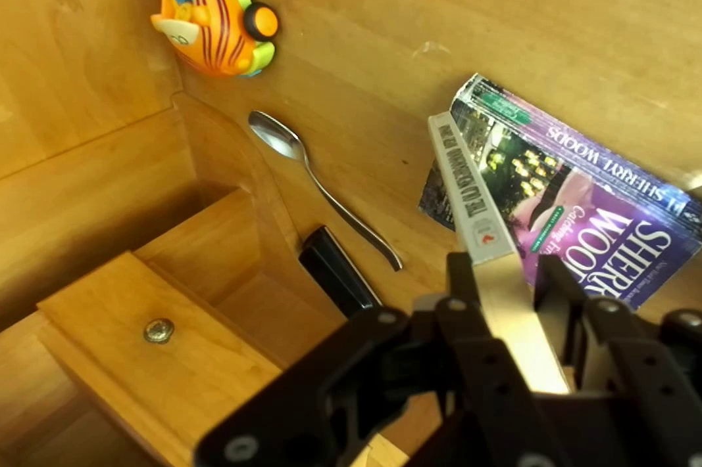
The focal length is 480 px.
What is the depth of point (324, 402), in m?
0.092
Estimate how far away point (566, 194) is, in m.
0.300
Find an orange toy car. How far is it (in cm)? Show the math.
Location: (220, 27)
Edge pixels: (167, 36), (273, 36)
Span in pixels = 273 − 167 = 106 px
Physical span ≈ 8.2 cm
Distance = focal length × physical span / span in pixels = 480 × 8.2 / 106 = 37.1 cm
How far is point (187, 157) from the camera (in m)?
0.581
